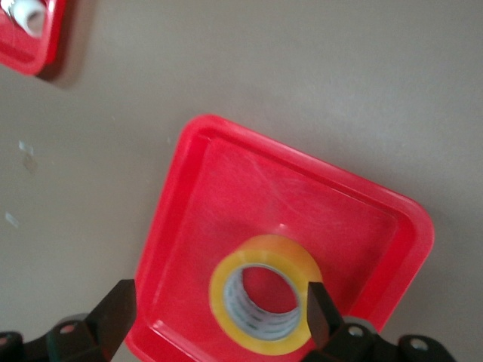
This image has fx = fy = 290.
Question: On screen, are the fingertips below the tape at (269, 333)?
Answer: no

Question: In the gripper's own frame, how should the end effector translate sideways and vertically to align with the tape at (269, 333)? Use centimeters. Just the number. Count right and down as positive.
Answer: [3.8, 11.3]

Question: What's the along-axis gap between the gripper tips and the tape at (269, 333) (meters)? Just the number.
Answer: 0.125

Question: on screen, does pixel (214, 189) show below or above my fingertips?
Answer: above

